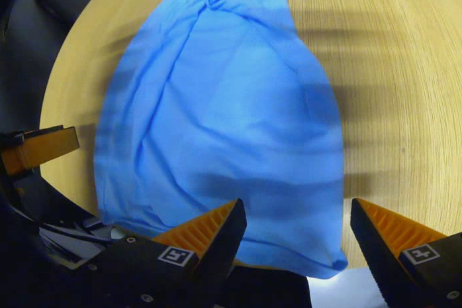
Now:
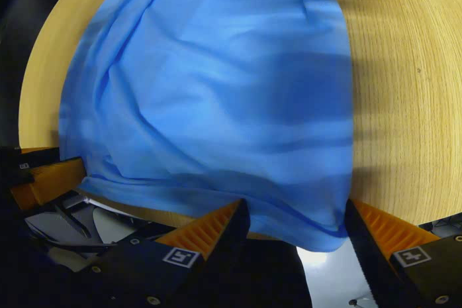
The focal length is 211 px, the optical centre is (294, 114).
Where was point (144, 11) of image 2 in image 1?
[165, 85]
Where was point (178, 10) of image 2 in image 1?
[196, 91]
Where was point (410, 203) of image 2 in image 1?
hidden
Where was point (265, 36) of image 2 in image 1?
[274, 127]
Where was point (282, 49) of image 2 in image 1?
[288, 140]
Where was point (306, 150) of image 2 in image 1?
[307, 216]
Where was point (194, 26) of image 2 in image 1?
[213, 111]
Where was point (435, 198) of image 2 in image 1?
hidden
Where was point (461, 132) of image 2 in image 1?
[437, 195]
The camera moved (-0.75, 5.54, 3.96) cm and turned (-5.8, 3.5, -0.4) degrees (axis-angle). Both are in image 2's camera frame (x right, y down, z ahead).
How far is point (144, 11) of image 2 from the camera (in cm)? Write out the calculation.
Match in image 1: (165, 85)
Lens distortion: too large to triangulate
Depth by eye ≈ 13.9 cm
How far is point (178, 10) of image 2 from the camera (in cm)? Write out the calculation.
Match in image 1: (196, 91)
Lens distortion: too large to triangulate
Depth by eye ≈ 14.0 cm
